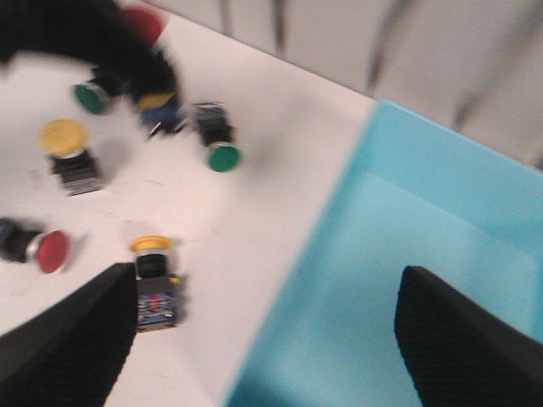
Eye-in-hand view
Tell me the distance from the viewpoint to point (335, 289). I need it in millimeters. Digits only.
410

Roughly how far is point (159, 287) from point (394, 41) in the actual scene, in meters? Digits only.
0.364

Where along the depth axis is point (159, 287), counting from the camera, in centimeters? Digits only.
35.9

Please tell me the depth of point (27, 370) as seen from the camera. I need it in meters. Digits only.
0.066

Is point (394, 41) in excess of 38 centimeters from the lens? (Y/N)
Y

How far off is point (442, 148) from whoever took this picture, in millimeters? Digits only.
412

